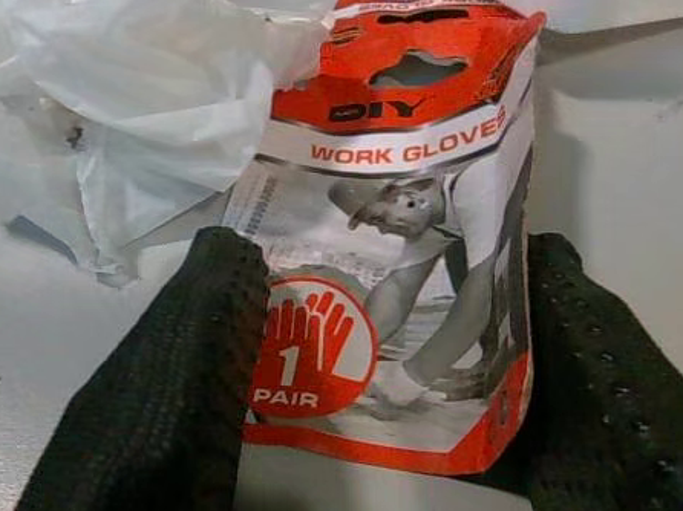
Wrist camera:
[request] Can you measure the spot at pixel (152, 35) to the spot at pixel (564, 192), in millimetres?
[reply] 74 millimetres
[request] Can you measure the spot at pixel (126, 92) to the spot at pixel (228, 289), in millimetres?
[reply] 38 millimetres
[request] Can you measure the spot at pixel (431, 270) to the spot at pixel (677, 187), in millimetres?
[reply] 53 millimetres
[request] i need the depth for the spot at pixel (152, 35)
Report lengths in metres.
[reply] 0.094 metres
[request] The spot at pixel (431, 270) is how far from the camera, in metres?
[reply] 0.099 metres
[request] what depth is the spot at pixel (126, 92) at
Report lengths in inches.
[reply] 3.8 inches
